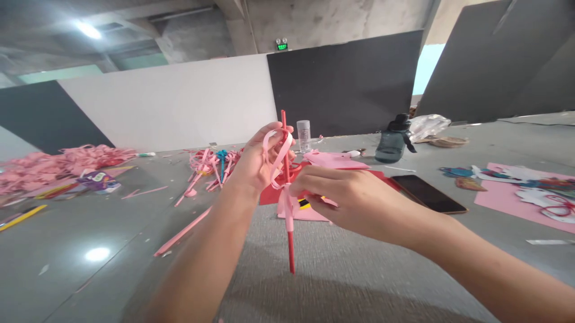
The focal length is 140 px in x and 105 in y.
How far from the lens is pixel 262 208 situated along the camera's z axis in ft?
1.318

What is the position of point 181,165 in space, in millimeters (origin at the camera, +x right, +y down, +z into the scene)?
(-583, 26, 782)

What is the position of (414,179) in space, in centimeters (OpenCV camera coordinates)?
(40.1, 7.1, 44.0)

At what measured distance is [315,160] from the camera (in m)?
0.611

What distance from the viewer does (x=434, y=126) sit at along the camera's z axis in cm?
63.8

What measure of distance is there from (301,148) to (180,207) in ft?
1.812

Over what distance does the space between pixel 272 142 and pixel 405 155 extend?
0.627 m

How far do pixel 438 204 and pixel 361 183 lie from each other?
380 millimetres

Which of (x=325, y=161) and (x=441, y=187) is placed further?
(x=325, y=161)

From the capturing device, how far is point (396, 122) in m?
0.462

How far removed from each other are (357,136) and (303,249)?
2.726 feet

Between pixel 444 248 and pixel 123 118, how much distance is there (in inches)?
70.44

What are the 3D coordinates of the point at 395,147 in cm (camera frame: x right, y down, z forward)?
(39.8, -7.1, 51.3)

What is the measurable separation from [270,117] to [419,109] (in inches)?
32.39

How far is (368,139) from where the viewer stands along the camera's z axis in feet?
2.615

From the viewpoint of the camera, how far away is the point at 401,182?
0.429 m

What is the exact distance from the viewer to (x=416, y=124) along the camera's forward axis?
65.5 centimetres

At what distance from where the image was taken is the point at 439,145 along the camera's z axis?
2.018 ft

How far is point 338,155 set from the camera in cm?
63.3
